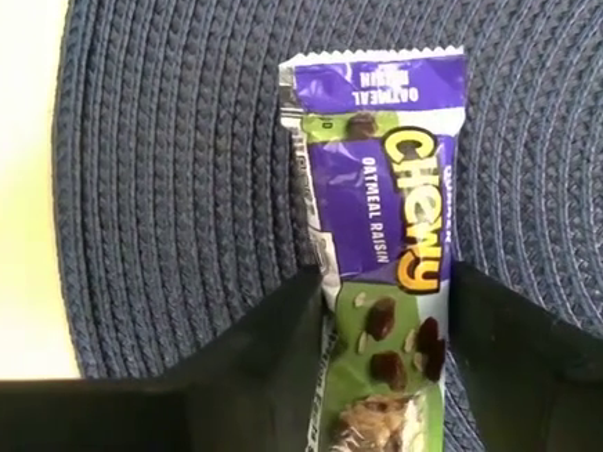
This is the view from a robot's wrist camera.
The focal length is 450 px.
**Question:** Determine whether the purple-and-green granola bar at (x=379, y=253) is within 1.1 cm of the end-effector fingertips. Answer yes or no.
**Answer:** No.

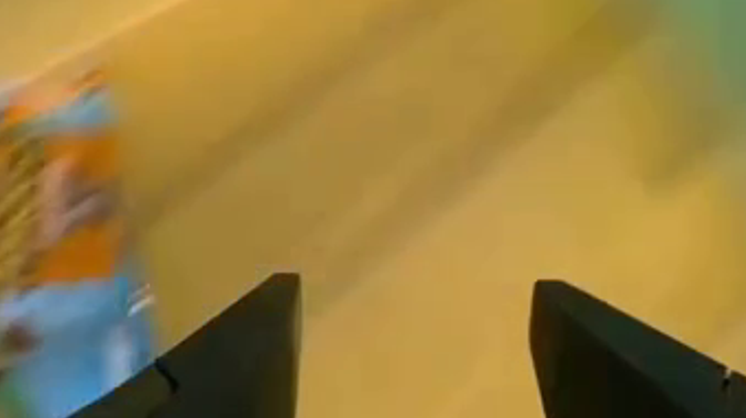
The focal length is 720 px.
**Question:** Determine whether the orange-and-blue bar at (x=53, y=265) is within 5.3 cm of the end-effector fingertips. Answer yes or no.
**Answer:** No.

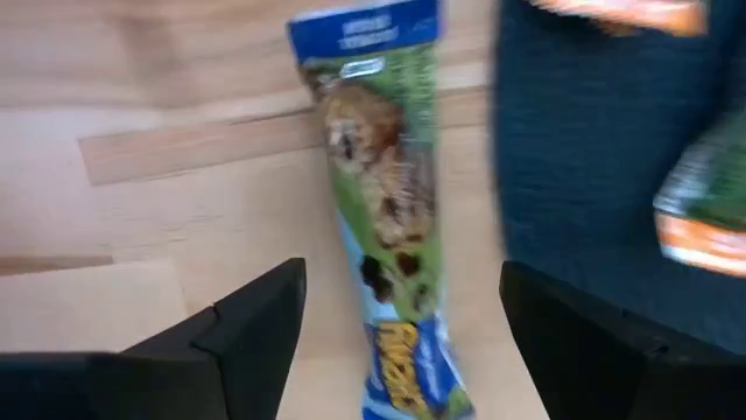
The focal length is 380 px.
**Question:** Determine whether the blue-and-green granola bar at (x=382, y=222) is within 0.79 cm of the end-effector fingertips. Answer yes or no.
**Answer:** No.

